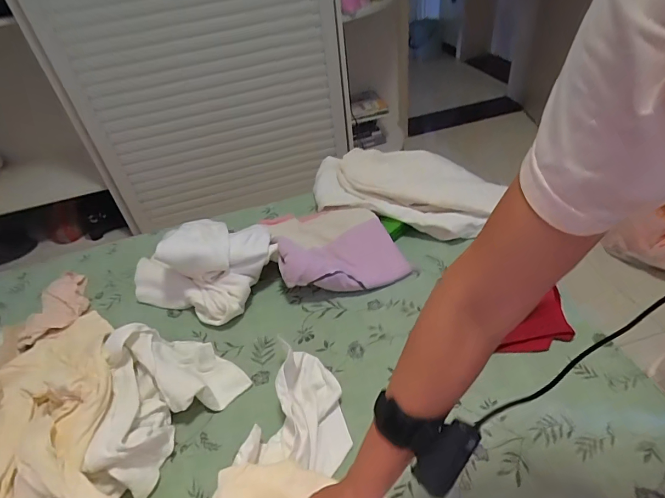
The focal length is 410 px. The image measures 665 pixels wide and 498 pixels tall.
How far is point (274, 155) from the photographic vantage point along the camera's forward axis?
1.783 meters

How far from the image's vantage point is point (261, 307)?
0.889 metres

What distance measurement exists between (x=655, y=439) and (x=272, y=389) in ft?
1.964

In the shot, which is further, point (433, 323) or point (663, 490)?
point (663, 490)

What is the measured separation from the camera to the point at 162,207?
1.726 m

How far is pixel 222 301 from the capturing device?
0.838m

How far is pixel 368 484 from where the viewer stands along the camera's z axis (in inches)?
15.90

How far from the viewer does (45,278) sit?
101.2 cm

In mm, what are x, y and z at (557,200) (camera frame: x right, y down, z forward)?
(152, -33, 276)

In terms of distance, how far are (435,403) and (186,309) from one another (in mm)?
655

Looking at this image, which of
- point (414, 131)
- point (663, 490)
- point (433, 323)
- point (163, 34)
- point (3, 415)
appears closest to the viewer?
point (433, 323)

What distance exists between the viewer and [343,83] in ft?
6.150

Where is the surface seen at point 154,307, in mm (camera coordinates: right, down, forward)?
(-399, 131, 914)

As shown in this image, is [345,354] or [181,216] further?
[181,216]

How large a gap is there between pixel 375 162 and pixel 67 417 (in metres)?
0.875

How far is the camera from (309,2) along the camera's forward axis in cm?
158.4

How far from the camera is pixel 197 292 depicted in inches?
34.43

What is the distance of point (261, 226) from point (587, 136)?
2.496 ft

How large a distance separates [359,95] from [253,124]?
68.1 centimetres

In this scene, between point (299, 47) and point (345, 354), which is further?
point (299, 47)

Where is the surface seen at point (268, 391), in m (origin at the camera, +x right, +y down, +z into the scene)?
(-0.115, 0.256, 0.730)

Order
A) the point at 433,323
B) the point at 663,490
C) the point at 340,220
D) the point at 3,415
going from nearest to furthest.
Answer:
the point at 433,323 < the point at 663,490 < the point at 3,415 < the point at 340,220

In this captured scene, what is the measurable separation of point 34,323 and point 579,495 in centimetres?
101.7
